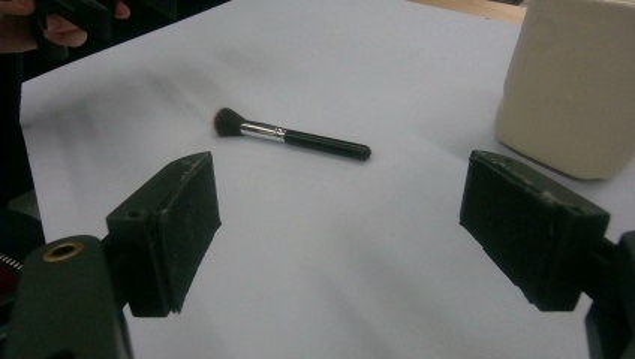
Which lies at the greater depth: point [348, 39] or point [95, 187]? Point [348, 39].
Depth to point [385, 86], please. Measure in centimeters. 31.9 cm.
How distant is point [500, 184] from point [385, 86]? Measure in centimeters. 25.4 cm.
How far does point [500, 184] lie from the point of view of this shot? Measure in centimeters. 8.4 cm.
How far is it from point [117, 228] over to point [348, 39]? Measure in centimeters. 39.2 cm.
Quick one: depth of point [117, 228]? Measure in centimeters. 6.7 cm.
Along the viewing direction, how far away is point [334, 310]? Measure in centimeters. 17.6 cm.
